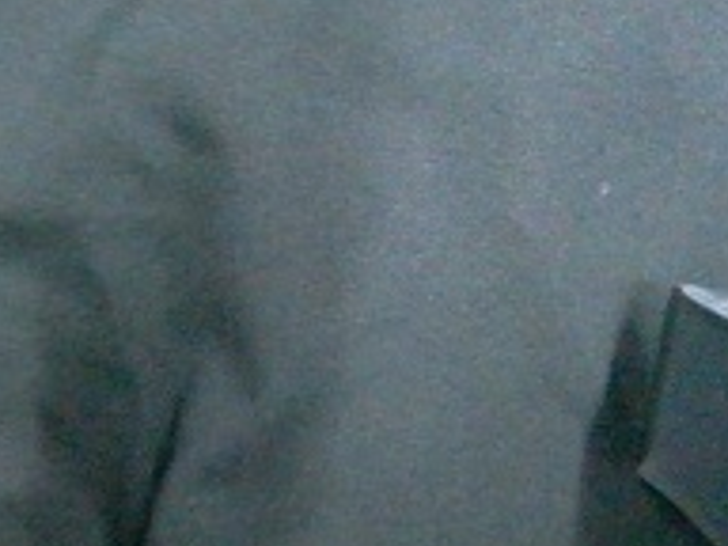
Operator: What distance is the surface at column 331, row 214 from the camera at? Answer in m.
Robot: Approximately 0.099 metres
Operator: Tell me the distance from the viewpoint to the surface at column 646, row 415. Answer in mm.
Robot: Approximately 98 millimetres
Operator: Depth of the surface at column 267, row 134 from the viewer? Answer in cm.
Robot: Approximately 10.0 centimetres
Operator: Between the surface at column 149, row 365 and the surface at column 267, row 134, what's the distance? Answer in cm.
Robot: Approximately 3.2 centimetres
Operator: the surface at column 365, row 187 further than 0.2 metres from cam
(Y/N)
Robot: N
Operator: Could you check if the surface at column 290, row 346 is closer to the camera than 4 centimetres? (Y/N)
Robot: N
